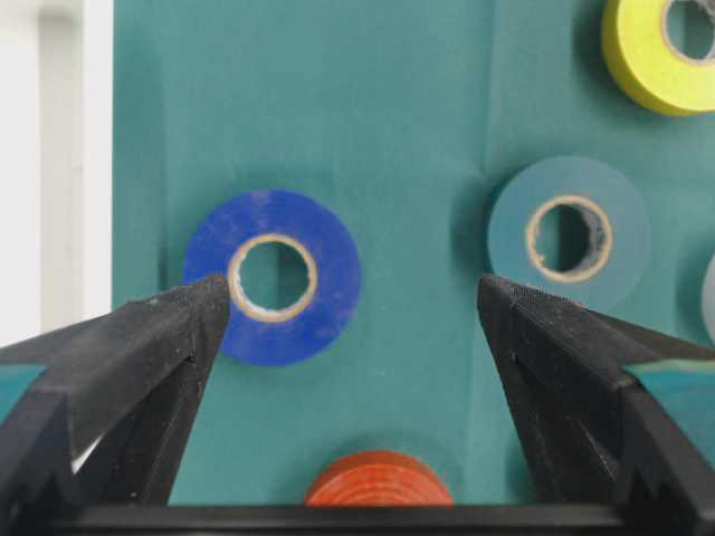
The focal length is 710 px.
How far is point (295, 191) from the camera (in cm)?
31.5
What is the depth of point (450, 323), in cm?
32.1
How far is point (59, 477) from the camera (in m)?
0.09
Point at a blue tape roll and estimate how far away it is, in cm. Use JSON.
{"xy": [261, 335], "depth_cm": 30.0}
